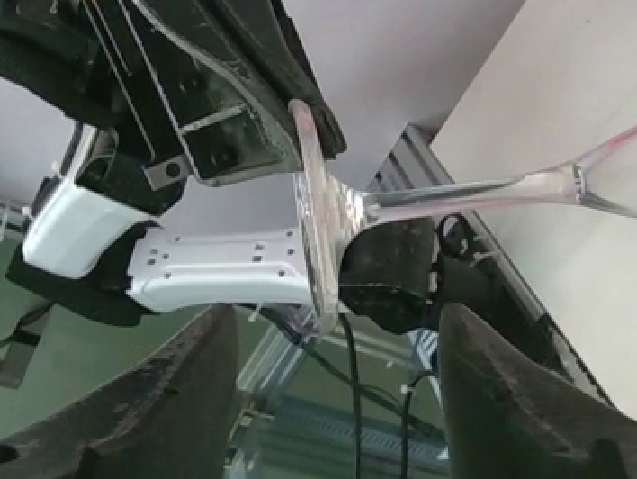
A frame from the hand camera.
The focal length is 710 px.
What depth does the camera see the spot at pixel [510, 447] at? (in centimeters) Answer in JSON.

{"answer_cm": 8.6}

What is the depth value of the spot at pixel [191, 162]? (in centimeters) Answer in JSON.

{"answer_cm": 26.8}

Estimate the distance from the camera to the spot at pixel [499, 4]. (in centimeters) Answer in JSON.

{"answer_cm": 78.1}

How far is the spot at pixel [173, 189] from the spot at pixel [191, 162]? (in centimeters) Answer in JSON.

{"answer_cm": 15.6}

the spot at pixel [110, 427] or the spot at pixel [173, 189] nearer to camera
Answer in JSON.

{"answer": "spot at pixel [110, 427]"}

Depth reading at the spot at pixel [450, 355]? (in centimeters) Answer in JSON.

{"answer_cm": 12.9}

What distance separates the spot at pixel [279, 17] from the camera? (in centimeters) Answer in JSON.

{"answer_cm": 28.2}

